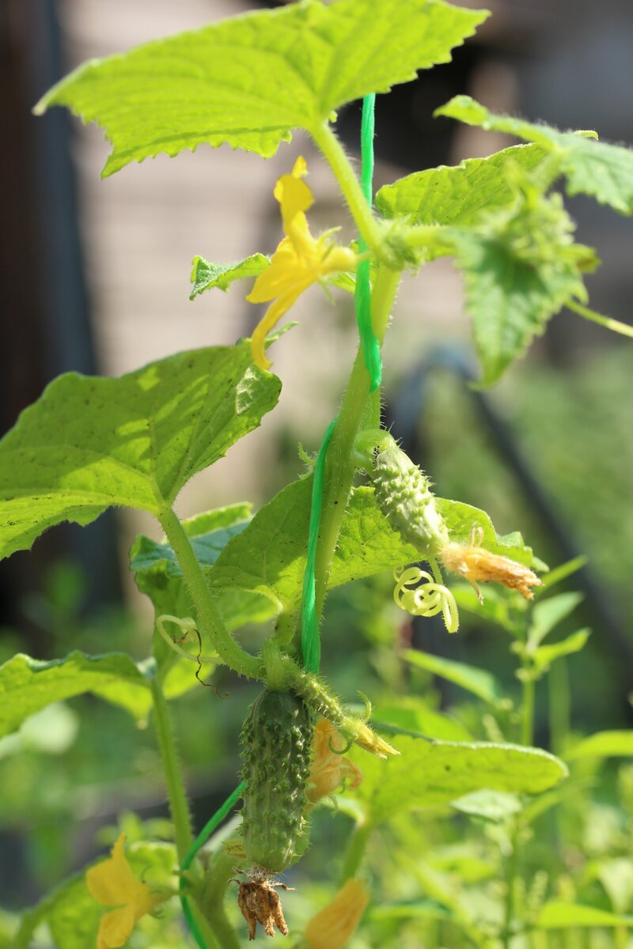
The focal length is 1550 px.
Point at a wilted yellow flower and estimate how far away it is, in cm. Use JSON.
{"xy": [293, 259], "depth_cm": 38.0}
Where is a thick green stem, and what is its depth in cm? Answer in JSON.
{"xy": [346, 436], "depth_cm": 39.5}
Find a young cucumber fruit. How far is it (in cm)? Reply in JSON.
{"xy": [275, 780], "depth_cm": 37.9}
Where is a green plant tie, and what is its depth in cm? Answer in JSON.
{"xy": [372, 369], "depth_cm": 38.5}
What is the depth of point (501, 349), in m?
0.319
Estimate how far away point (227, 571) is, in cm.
41.2
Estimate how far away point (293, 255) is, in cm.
38.0
